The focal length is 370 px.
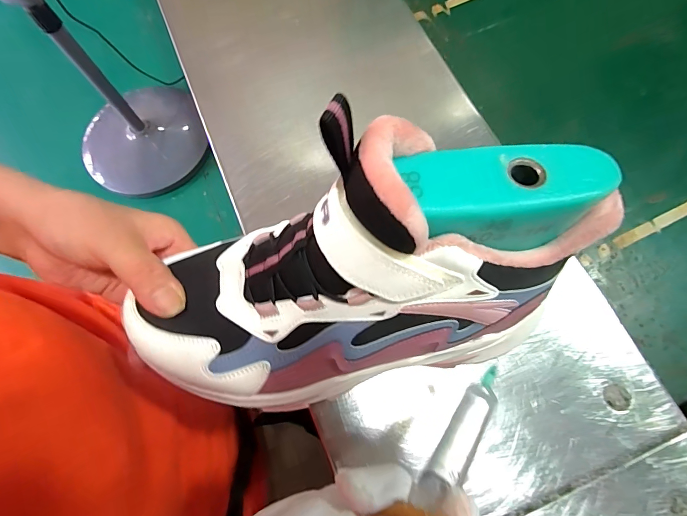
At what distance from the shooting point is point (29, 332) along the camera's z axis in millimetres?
200

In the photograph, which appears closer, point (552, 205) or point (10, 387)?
point (552, 205)

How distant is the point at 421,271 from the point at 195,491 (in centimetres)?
28.4

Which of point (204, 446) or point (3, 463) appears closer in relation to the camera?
point (3, 463)

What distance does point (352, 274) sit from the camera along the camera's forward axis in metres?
0.16

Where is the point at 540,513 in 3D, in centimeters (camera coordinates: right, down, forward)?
(12.8, 16.6, 24.0)

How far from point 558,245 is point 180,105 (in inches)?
55.89

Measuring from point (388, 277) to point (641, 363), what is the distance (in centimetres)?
24.4

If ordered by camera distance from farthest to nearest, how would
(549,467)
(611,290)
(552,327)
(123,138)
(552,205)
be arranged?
(123,138), (611,290), (552,327), (549,467), (552,205)

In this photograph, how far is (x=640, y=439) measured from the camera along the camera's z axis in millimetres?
250

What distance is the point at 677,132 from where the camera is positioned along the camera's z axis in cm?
35.1

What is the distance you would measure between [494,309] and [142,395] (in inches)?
9.50

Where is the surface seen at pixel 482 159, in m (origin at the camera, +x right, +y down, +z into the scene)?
(0.056, -0.039, 0.147)

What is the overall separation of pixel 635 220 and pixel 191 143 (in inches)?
52.26

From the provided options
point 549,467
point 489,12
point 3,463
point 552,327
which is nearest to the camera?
point 3,463

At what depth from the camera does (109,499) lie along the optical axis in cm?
20.6

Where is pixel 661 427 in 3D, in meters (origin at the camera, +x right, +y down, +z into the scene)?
(0.217, 0.116, 0.252)

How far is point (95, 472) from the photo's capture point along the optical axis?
204mm

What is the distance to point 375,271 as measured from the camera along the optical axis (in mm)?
153

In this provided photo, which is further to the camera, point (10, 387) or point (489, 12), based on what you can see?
point (489, 12)

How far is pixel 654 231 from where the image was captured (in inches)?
12.99

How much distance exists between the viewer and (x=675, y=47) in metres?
0.38

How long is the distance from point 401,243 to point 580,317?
21.3cm
